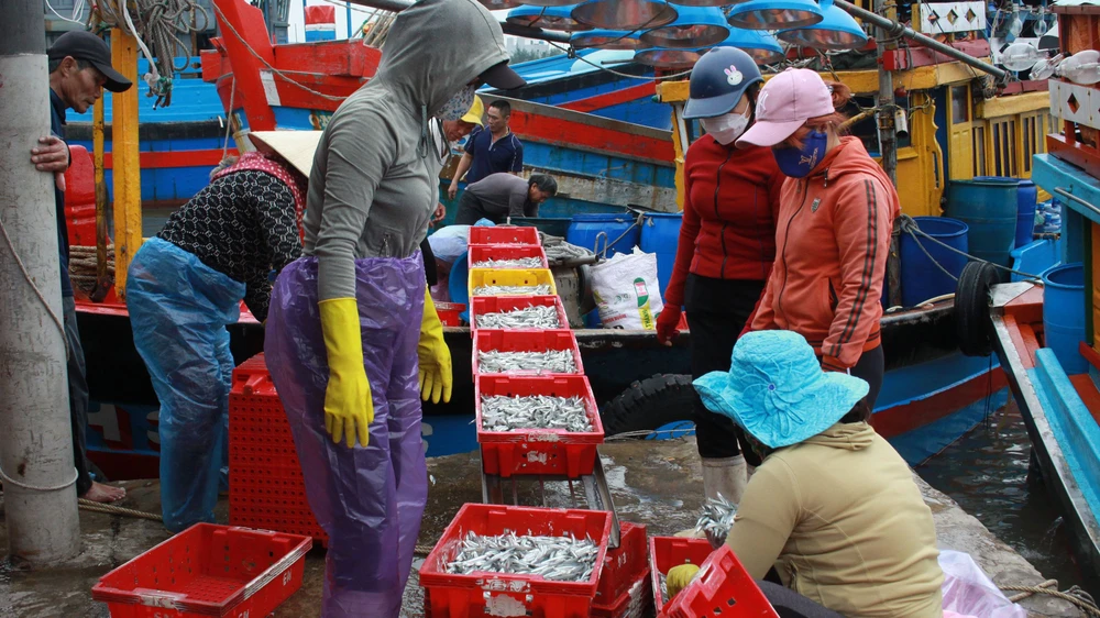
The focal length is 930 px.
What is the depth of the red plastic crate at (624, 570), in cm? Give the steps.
Edges: (640, 523), (615, 617)
Actual size ≈ 31.6 cm
Size in the image = sqrt((640 - 615)^2 + (617 - 523)^2) = 97 px
Distance = focal length * actual size / size in the image = 930 * 31.6 / 97 = 303.0 cm
